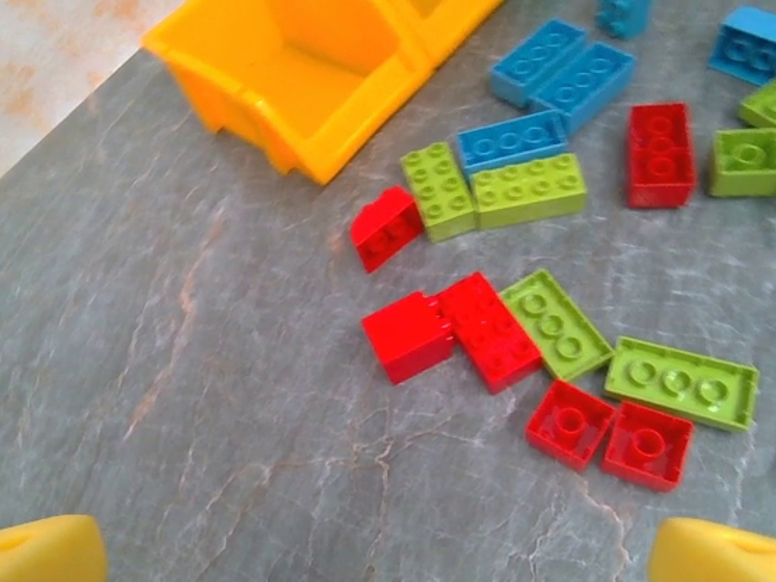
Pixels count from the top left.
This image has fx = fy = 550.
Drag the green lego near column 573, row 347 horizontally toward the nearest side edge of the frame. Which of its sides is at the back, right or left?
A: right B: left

B

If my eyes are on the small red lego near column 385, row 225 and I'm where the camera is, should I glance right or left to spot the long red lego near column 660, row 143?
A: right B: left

A

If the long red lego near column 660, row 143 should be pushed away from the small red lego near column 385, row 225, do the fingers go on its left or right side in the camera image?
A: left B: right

A

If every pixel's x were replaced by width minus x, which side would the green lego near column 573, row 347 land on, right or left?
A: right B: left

B

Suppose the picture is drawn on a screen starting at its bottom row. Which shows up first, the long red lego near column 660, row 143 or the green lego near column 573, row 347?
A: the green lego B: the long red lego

A

